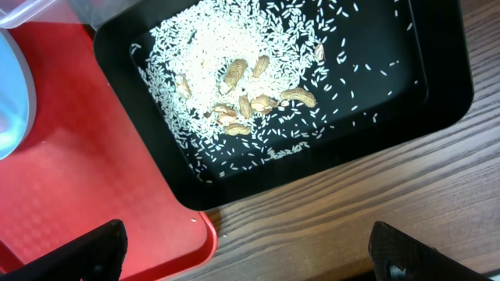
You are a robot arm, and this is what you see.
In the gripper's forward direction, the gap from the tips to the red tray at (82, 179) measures 17 centimeters.
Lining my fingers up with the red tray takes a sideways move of 19 centimeters to the left.
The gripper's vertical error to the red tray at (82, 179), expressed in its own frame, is 9 centimeters down.
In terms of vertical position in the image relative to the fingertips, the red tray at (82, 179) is further up.
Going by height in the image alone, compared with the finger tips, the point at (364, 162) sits higher.
